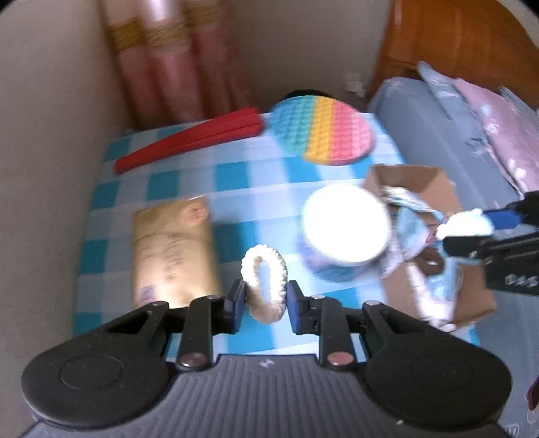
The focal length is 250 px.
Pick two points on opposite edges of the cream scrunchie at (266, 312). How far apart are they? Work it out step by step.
Physical size ≈ 4.5 cm
Edges: (259, 244), (273, 321)
Apparent size = √((273 − 259)² + (321 − 244)²) = 78 px
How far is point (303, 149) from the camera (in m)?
0.39
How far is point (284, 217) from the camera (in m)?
0.34
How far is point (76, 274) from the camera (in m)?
0.28
